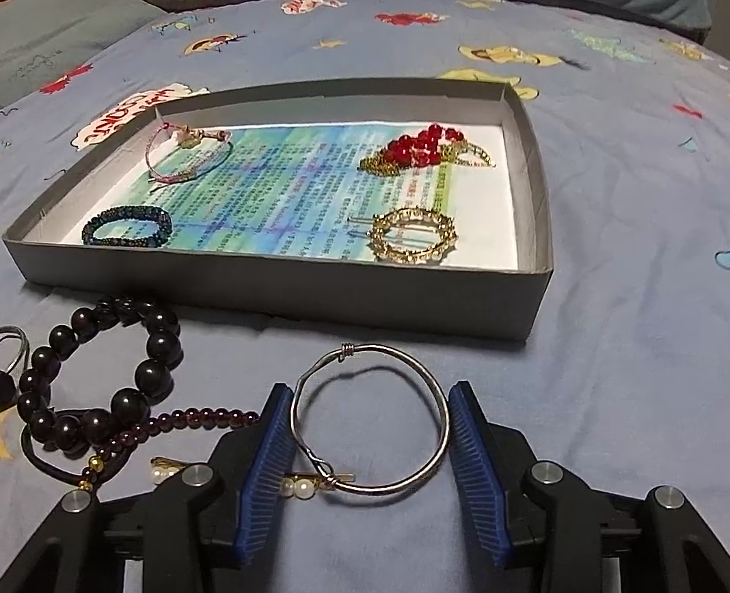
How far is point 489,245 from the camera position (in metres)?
0.19

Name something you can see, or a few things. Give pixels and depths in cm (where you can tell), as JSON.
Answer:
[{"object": "gold ring brooch", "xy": [413, 234]}, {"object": "grey shallow box", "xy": [277, 292], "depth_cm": 15.5}, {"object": "pearl hair clip", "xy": [298, 484], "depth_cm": 11.5}, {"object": "blue Sesame Street sheet", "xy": [681, 289], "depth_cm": 15.5}]

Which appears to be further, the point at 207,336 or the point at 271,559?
the point at 207,336

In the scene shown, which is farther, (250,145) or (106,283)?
(250,145)

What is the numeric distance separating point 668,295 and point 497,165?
0.12 metres

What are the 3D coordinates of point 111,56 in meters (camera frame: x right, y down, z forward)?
(-0.512, -0.481, 0.630)

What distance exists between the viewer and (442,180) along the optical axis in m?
0.23

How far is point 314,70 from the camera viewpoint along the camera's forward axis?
0.41 m

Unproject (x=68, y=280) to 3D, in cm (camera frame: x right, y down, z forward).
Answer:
(-16.2, -0.8, 18.8)

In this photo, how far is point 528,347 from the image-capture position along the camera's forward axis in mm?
146

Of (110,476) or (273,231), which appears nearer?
(110,476)

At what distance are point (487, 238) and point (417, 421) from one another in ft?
0.32

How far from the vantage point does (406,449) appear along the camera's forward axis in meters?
0.12

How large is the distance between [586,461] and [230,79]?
487 millimetres

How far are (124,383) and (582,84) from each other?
1.506 ft

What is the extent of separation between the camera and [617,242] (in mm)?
179

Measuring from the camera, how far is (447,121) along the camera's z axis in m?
0.27

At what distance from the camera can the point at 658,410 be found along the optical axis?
11.9 cm
